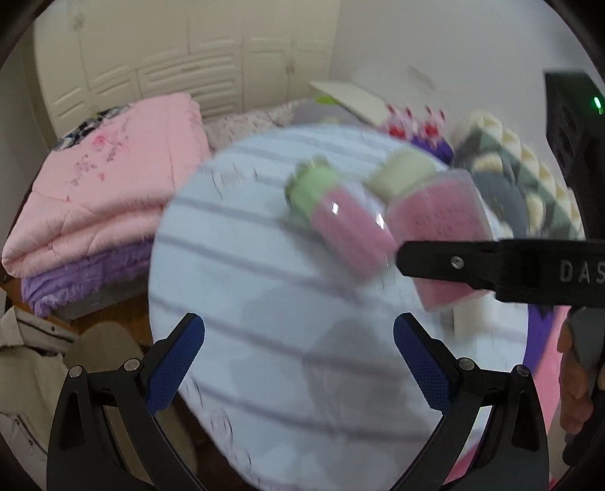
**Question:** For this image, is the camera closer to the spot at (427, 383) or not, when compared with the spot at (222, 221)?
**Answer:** Yes

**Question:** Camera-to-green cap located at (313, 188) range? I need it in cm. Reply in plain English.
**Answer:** Close to 22.4 centimeters.

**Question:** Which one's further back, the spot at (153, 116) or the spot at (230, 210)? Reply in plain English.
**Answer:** the spot at (153, 116)

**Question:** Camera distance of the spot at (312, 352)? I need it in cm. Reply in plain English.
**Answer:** Somewhere near 18.3 centimeters.

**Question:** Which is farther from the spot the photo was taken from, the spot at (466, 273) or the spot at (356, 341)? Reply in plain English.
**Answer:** The spot at (356, 341), by depth.

